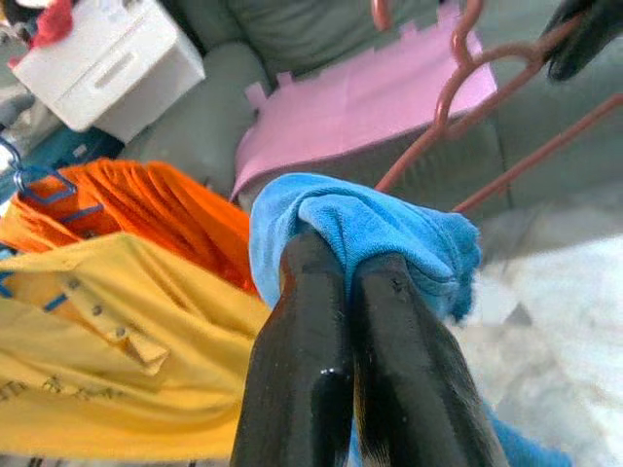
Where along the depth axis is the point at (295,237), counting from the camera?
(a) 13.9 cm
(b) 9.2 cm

(b) 9.2 cm

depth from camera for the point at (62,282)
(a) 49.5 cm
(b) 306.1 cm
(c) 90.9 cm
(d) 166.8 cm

(a) 49.5 cm

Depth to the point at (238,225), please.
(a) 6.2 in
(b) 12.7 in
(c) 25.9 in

(c) 25.9 in

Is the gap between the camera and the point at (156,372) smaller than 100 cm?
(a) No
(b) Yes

(b) Yes

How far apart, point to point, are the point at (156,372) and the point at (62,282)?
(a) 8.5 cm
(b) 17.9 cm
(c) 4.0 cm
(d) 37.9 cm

(b) 17.9 cm

